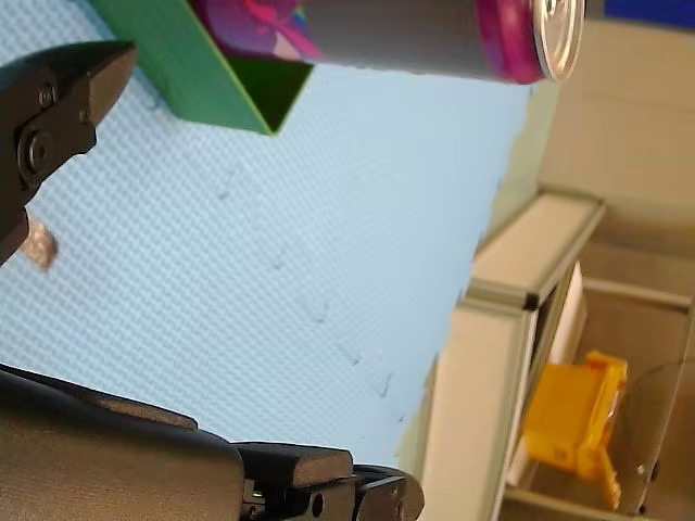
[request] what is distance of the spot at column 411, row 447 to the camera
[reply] 181.7 cm
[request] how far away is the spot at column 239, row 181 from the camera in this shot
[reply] 38.2 cm
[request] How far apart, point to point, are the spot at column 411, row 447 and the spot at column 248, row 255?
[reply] 153.2 cm
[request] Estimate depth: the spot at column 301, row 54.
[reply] 26.9 cm
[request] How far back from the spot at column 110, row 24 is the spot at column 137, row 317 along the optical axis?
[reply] 5.2 cm
